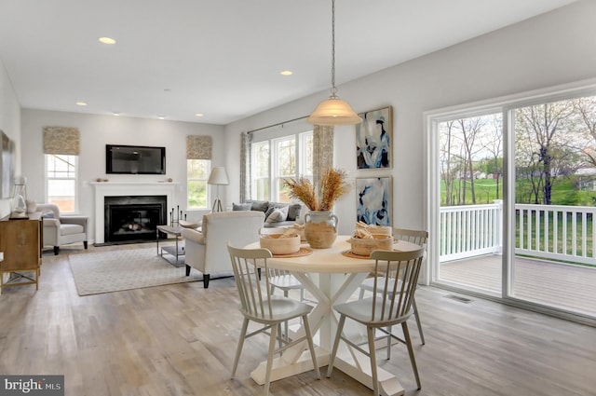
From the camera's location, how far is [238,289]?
2.34 m

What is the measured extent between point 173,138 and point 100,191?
198 cm

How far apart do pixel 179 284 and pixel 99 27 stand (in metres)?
2.90

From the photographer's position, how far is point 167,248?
6.37 meters

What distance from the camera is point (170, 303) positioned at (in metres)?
3.98

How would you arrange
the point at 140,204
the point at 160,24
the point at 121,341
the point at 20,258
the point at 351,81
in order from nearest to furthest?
the point at 121,341 → the point at 160,24 → the point at 20,258 → the point at 351,81 → the point at 140,204

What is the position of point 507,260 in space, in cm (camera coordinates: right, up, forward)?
(207, -62, 387)

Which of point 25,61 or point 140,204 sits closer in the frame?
point 25,61

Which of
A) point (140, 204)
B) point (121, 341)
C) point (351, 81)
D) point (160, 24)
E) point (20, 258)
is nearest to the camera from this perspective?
point (121, 341)

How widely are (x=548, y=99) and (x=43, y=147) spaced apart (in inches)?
329

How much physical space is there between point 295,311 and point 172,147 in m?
7.57

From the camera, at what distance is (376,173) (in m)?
5.20

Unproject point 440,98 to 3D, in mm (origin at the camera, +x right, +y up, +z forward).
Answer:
(1600, 1116, 4371)

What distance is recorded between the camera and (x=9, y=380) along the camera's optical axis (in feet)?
7.72

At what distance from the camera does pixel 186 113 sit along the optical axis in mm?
8094

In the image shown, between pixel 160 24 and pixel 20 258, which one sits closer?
pixel 160 24

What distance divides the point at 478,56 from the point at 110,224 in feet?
24.5

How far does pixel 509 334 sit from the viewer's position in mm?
3055

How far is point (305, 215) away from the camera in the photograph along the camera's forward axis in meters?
2.63

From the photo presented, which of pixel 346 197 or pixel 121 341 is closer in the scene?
pixel 121 341

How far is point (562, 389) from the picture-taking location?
2225mm

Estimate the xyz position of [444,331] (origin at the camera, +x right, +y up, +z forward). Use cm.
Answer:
(119, -108, 316)

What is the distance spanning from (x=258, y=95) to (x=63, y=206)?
4782 millimetres
